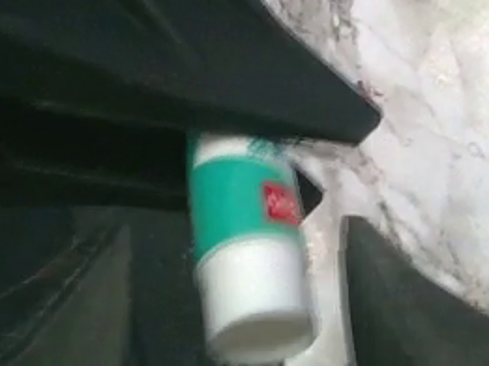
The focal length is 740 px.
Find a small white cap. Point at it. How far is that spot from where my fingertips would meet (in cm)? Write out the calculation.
Where the fingertips would meet: pixel (237, 235), depth ~ 14.9 cm
Small white cap: pixel (257, 306), depth ~ 11.2 cm
Ahead = object depth - fingertip depth = 11.2 - 14.9 = -3.7 cm
Right of the fingertips ~ 0.5 cm
Down from the fingertips ~ 0.6 cm
Straight-line distance = sqrt(ahead**2 + right**2 + down**2) = sqrt((-3.7)**2 + 0.5**2 + 0.6**2) = 3.8 cm
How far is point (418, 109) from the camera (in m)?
0.347
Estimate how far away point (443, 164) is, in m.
0.338
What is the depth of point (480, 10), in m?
0.346
